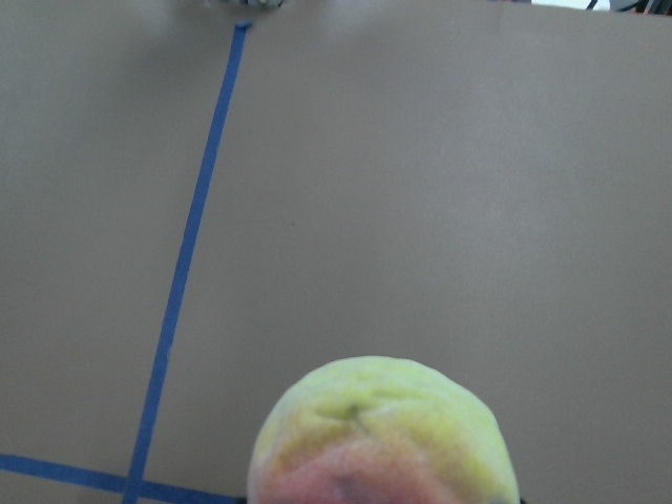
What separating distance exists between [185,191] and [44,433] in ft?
0.623

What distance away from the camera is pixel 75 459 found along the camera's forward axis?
0.315 m

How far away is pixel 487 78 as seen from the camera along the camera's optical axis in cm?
38.1

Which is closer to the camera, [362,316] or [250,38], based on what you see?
[362,316]

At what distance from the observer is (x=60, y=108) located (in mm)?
395

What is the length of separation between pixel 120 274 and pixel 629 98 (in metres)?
0.404

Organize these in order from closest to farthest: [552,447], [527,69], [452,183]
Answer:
[552,447] → [452,183] → [527,69]

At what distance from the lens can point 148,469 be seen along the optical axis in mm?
310

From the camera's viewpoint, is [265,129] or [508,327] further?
[265,129]

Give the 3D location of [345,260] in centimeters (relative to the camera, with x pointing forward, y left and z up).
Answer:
(34.5, -0.7, -0.8)

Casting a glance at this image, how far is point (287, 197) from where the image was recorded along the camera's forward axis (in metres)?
0.361

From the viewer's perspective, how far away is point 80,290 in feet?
1.144

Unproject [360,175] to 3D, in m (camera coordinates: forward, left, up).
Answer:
(0.363, -0.018, 0.056)

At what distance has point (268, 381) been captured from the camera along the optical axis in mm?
323

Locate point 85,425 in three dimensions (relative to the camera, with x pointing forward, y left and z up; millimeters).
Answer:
(320, 166, -117)

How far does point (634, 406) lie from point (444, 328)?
12.7cm

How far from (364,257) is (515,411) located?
14.0cm

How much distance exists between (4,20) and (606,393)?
56.4cm

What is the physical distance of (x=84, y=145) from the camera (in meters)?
0.384

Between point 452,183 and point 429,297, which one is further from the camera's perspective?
point 452,183

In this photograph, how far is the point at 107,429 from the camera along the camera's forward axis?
0.319 metres

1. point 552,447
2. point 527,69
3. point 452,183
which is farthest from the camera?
point 527,69

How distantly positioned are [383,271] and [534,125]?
0.533 ft
